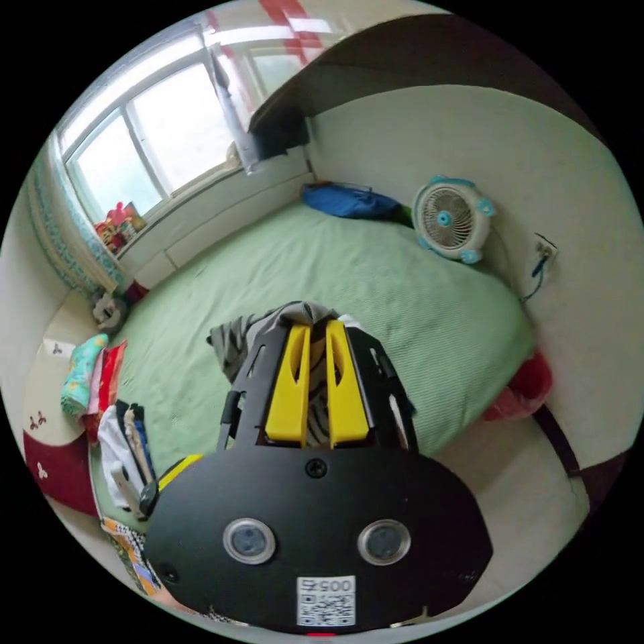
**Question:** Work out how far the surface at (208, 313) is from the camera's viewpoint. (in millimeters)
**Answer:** 693mm.

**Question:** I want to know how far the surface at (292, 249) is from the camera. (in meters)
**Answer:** 0.792m.

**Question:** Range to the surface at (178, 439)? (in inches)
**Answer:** 15.8in.

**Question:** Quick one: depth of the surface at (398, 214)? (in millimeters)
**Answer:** 756mm.

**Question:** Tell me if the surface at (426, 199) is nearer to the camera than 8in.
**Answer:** No.

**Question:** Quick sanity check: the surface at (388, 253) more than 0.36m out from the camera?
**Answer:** Yes.

